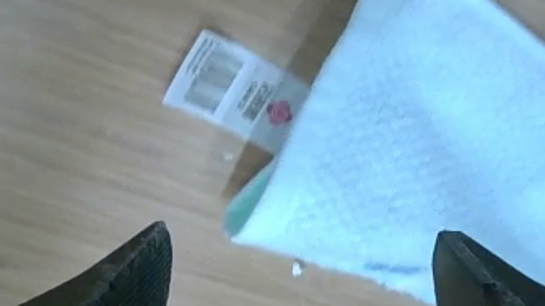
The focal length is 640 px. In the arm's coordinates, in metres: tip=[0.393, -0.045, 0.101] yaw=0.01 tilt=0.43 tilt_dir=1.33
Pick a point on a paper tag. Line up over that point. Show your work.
Paper tag: pixel (225, 85)
Going straight down, the gripper lands at: (281, 100)
Offset right in the picture ≈ -0.019 m
Offset up in the picture ≈ 0.006 m
Picture right, in the arm's axes = (cos(yaw), sin(yaw)) = (cos(0.01), sin(0.01)) = (1.000, 0.010)
Picture up, in the arm's axes = (-sin(yaw), cos(yaw)) = (-0.010, 1.000)
Move = offset right × picture right + offset up × picture up = -0.019 × (1.000, 0.010) + 0.006 × (-0.010, 1.000) = (-0.019, 0.006) m
Goal = tip + move = (0.393, -0.045) + (-0.019, 0.006) = (0.374, -0.039) m
Distance to move = √((-0.019)² + 0.006²) = 0.01992 m
Lined up before the move (within 0.02 m)? 0.01992 < 0.02, so yes
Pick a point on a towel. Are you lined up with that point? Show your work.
Towel: pixel (441, 119)
Going straight down, the gripper lands at: (281, 100)
Offset right in the picture ≈ 0.060 m
Offset up in the picture ≈ -0.011 m
Picture right, in the arm's axes = (cos(yaw), sin(yaw)) = (cos(0.01), sin(0.01)) = (1.000, 0.010)
Picture up, in the arm's axes = (-sin(yaw), cos(yaw)) = (-0.010, 1.000)
Move = offset right × picture right + offset up × picture up = 0.060 × (1.000, 0.010) + (-0.011) × (-0.010, 1.000) = (0.060, -0.010) m
Goal = tip + move = (0.393, -0.045) + (0.060, -0.010) = (0.453, -0.055) m
Distance to move = √(0.060² + (-0.010)²) = 0.061 m
Lined up (within 0.02 m)? 0.061 ≥ 0.02, so no
